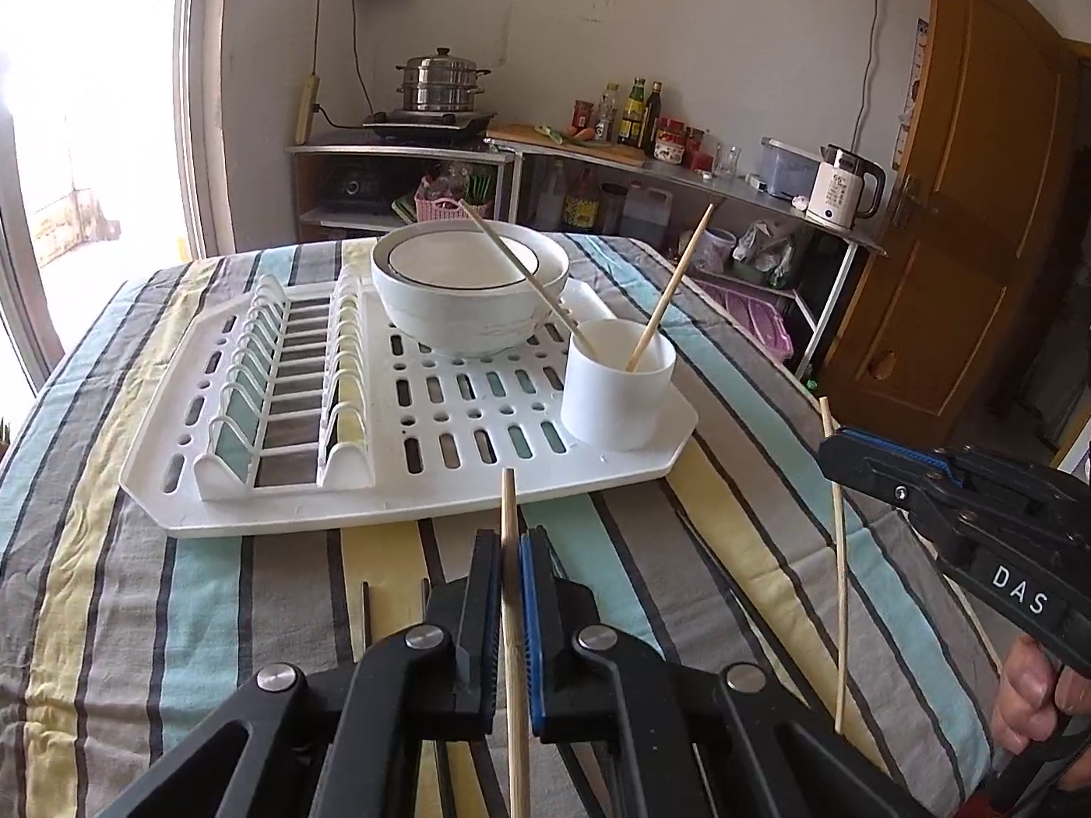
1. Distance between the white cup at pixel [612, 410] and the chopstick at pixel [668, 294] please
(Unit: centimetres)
about 9.3 cm
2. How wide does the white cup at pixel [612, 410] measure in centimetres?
about 6.3 cm
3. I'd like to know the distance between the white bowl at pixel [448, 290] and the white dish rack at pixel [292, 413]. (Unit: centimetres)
about 13.6 cm
